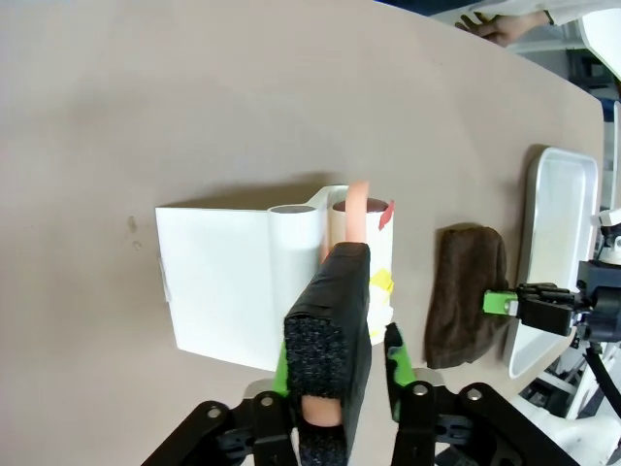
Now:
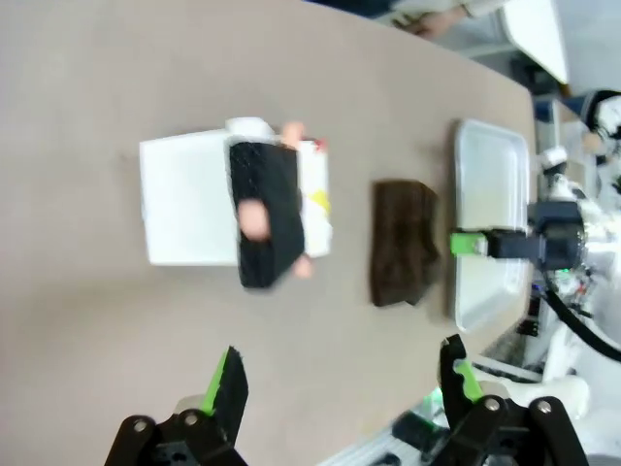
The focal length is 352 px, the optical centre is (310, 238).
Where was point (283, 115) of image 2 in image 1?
[343, 158]
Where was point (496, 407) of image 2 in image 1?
on the gripper
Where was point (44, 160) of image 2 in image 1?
[38, 233]
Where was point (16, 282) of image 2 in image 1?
[26, 364]
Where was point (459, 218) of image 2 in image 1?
[527, 264]
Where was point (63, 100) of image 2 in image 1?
[53, 155]
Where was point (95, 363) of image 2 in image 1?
[119, 438]
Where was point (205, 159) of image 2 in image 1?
[240, 248]
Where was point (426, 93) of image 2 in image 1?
[507, 118]
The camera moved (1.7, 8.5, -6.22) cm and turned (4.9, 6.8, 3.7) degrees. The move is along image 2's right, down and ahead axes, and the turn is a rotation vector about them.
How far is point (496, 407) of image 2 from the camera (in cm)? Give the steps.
Same point in image 1: it moves with the camera, so can't triangulate
Depth ≈ 8.9 cm
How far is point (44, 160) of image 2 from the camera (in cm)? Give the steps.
Same point in image 1: (38, 233)
Lens distortion: too large to triangulate
Depth ≈ 21.8 cm
